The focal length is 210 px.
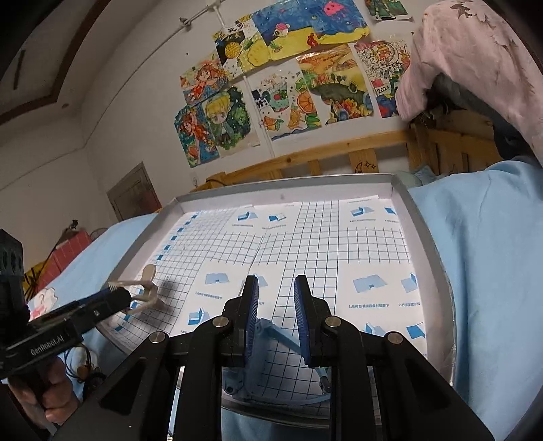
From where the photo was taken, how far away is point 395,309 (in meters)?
0.123

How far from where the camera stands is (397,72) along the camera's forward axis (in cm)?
57.8

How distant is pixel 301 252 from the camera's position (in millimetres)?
197

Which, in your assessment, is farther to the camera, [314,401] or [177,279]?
[177,279]

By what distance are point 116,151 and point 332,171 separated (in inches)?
69.13

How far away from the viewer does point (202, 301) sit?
182 mm

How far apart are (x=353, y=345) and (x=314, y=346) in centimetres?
1.4

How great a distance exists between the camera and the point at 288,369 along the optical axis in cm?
10.8

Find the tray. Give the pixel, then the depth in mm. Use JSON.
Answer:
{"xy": [431, 271], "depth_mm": 119}

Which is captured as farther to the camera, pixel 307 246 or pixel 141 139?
pixel 141 139

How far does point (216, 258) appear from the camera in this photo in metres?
0.223

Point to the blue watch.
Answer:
(258, 357)

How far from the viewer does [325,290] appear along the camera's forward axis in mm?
157

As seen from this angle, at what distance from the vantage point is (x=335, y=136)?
32.80 inches

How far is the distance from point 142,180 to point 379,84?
1681 millimetres

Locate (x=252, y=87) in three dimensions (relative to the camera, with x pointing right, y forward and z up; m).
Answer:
(-0.100, 0.831, 0.678)

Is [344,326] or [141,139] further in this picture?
[141,139]

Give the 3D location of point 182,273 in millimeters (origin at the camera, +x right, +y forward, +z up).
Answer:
(-102, 217, -50)

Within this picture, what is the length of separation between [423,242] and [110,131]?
7.012 feet
